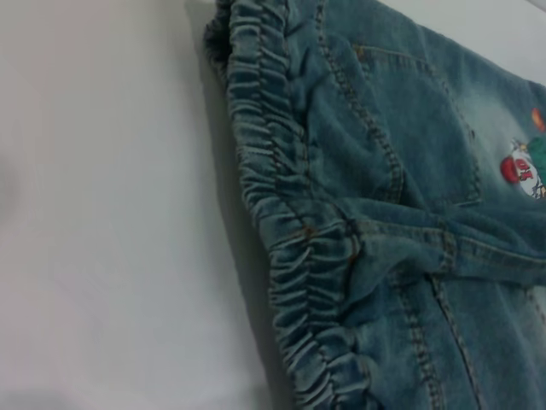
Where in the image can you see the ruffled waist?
(290,222)

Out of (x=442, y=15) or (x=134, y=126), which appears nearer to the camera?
(x=134, y=126)

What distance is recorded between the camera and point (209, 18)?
29.7cm

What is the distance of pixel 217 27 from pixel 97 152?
113 millimetres

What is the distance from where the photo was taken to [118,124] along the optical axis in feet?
0.78

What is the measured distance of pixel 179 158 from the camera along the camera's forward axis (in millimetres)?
251

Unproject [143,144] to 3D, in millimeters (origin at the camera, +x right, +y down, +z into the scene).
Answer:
(-58, -29, 240)

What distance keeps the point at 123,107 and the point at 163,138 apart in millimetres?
23

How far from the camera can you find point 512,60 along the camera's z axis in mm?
588

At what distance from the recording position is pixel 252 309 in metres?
0.26

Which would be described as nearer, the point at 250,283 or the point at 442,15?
the point at 250,283

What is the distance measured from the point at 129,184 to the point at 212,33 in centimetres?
11.2

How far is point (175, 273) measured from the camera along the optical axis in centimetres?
23.2

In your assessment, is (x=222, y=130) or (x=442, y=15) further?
(x=442, y=15)

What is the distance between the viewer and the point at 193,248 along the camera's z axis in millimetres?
242

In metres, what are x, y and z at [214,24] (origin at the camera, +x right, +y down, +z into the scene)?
(-0.031, -0.103, 0.295)

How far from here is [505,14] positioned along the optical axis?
2.047 ft

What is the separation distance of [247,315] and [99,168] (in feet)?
0.32
